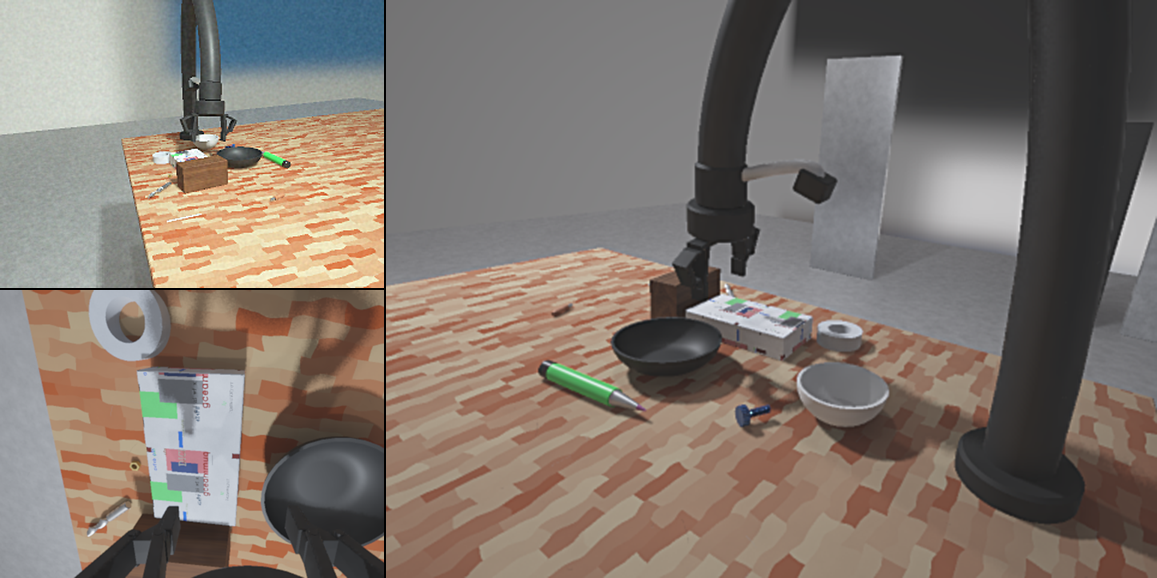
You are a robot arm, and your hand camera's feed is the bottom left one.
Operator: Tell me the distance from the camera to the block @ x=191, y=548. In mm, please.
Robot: 216 millimetres
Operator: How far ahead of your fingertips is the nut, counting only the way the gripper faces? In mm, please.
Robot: 88 millimetres
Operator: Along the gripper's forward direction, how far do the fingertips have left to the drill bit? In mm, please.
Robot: 90 millimetres
